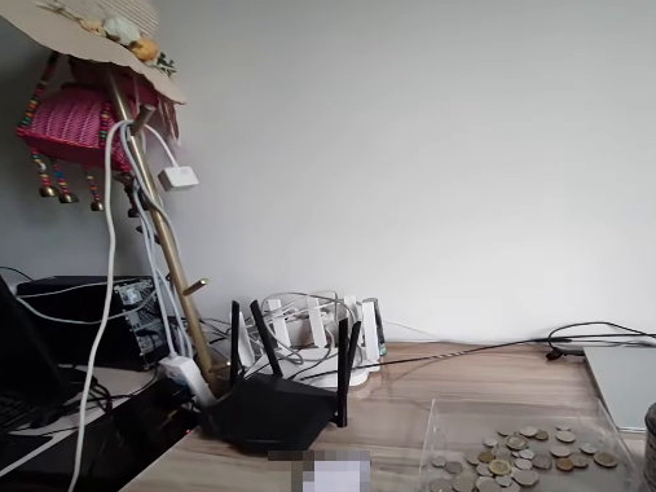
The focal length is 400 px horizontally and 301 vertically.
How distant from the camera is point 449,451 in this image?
507mm

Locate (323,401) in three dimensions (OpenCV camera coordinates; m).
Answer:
(-0.002, 0.325, 0.642)

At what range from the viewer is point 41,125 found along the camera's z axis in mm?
805

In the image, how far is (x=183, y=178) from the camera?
0.83 metres

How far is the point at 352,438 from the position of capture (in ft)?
1.89

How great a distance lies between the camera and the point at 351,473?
0.51 metres

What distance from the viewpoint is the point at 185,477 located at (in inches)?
22.33

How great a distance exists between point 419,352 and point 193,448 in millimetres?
455

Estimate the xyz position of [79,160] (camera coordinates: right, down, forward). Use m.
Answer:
(-0.445, -0.210, 0.875)

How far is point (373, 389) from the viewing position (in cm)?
77.1

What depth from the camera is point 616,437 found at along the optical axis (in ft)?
1.51

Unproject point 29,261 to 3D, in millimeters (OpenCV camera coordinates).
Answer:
(-816, 61, 1353)

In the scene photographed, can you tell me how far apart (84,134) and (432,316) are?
85.0 centimetres

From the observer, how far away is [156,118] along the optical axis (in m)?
0.96
